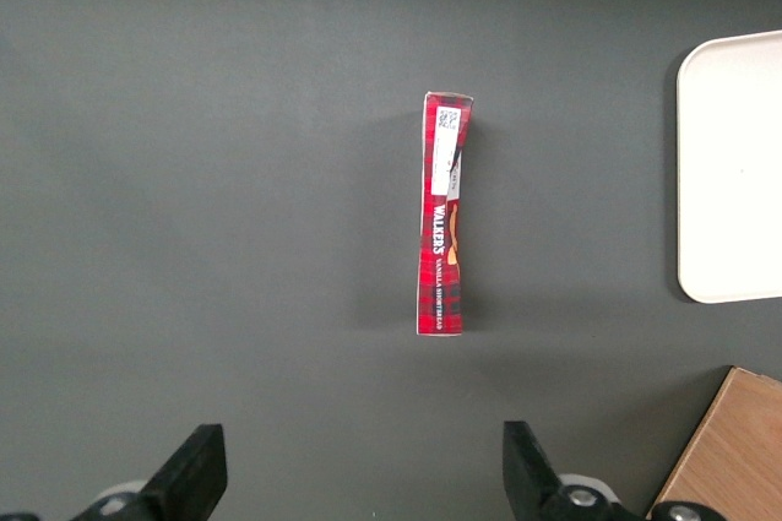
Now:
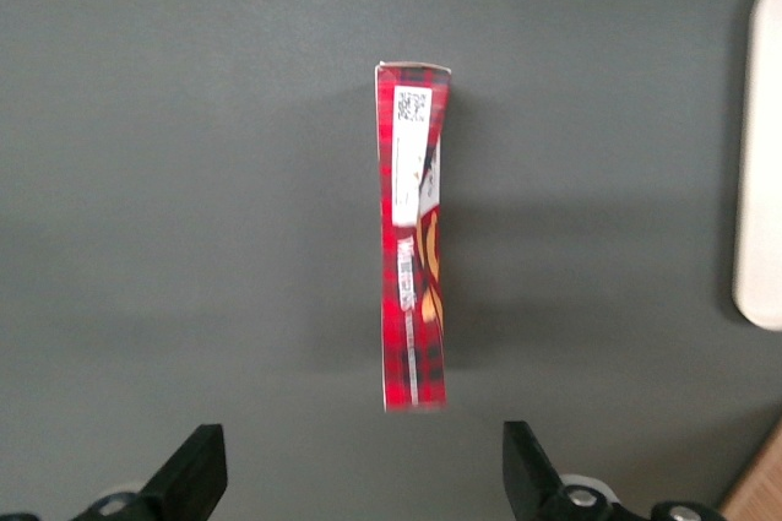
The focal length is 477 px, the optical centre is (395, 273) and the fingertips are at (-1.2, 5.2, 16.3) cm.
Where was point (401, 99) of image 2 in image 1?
[441, 114]
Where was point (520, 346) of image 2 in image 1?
[515, 313]
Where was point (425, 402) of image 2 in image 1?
[447, 330]
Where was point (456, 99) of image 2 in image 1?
[474, 125]
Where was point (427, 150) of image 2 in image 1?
[456, 148]
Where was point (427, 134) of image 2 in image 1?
[456, 137]
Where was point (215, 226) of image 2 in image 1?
[291, 211]
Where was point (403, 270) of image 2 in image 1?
[437, 227]
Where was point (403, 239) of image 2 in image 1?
[438, 206]
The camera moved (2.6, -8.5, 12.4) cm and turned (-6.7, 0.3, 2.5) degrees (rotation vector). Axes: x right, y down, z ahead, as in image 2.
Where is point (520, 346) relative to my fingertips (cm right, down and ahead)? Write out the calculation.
Same point in image 1: (515, 313)
Lens distortion: small
Without the rotation = (515, 313) rotated by (6.7, -0.3, -2.5) degrees = (512, 252)
Parallax in y = 252 - 346 = -94 px
Pixels from centre = 252 - 273 = -21 px
Depth = (focal length * move down - pixels from centre * move ahead) / parallax = (477 * (-8.5) - (-21) * 12.4) / (-94) = (-4054.5 - (-260.4)) / (-94) = -3794.1 / (-94) = 40.4 cm
Right of the camera = (x - centre x) * depth / focal length = (520 - 395) * 40.4 / 477 = 10.6 cm
Down from the camera = (y - centre y) * depth / focal length = (346 - 273) * 40.4 / 477 = 6.2 cm
From the fingertips = (right, down, depth) - fingertips = (10.6, 6.2, 40.4) - (-1.2, 5.2, 16.3) = (11.8, 1.0, 24.1) cm
Between the fingers? no
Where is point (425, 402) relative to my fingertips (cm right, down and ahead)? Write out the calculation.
Same point in image 1: (447, 330)
Lens distortion: small
Without the rotation = (447, 330) rotated by (6.7, -0.3, -2.5) degrees = (445, 272)
Parallax in y = 272 - 402 = -130 px
Pixels from centre = 272 - 273 = -1 px
Depth = (focal length * move down - pixels from centre * move ahead) / parallax = (477 * (-8.5) - (-1) * 12.4) / (-130) = (-4054.5 - (-12.4)) / (-130) = -4042.1 / (-130) = 31.1 cm
Right of the camera = (x - centre x) * depth / focal length = (425 - 395) * 31.1 / 477 = 2.0 cm
Down from the camera = (y - centre y) * depth / focal length = (402 - 273) * 31.1 / 477 = 8.4 cm
From the fingertips = (right, down, depth) - fingertips = (2.0, 8.4, 31.1) - (-1.2, 5.2, 16.3) = (3.2, 3.2, 14.8) cm
Between the fingers? no
